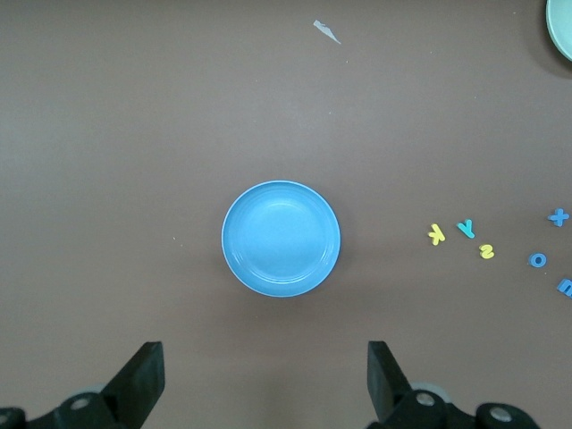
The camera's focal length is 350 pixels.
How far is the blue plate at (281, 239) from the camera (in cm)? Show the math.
True span: about 19.9 cm
Opposite edges: (239, 196), (323, 280)
Span in the image = sqrt((323 - 239)^2 + (280 - 196)^2) = 119 px
Distance from the camera = focal length * true span / span in the image = 350 * 19.9 / 119 = 58.5 cm
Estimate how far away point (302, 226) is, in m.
0.59
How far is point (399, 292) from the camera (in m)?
0.60
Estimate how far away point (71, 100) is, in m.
0.59
